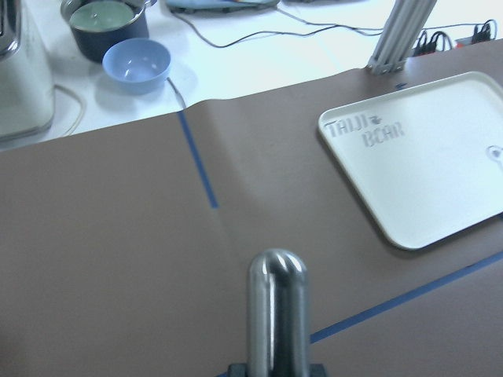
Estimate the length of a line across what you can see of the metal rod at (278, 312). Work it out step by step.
Actual size ≈ 2.4 cm
Edges: (247, 312), (307, 312)
Size in pixels = 307 - 247 = 60 px
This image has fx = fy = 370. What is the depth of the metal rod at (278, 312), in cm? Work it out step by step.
Depth = focal length · actual size / size in pixels = 370 · 2.4 / 60 = 14.8 cm
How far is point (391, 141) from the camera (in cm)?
60.6
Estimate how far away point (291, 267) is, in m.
0.146
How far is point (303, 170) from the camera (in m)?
0.559
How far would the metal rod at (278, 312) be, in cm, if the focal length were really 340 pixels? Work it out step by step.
Depth = focal length · actual size / size in pixels = 340 · 2.4 / 60 = 13.6 cm
